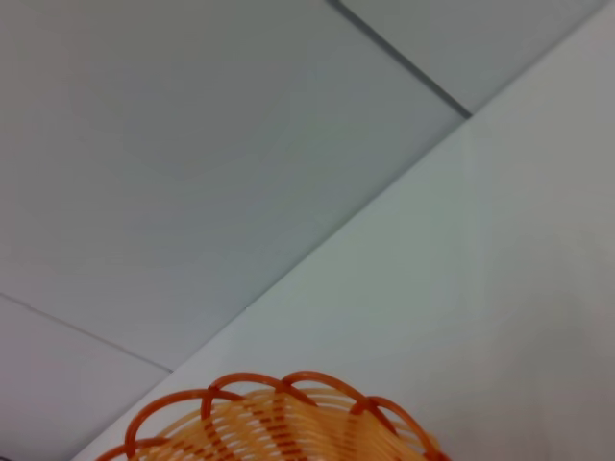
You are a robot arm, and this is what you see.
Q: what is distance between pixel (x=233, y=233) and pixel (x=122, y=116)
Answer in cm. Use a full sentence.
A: The direct distance between pixel (x=233, y=233) and pixel (x=122, y=116) works out to 12.5 cm.
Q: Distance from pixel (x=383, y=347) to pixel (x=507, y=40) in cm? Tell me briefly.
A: Straight-line distance, pixel (x=507, y=40) to pixel (x=383, y=347): 19.5 cm.
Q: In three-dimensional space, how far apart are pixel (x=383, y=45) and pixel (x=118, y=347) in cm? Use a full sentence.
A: Taking depth into account, pixel (x=383, y=45) and pixel (x=118, y=347) are 40.4 cm apart.
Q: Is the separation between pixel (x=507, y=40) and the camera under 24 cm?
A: No
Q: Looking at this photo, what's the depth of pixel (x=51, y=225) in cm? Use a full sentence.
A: The estimated depth of pixel (x=51, y=225) from the camera is 47.4 cm.
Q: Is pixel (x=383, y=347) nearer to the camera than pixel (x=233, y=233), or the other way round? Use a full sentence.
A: Comparing pixel (x=233, y=233) and pixel (x=383, y=347), the smaller distance from the camera belongs to pixel (x=383, y=347).
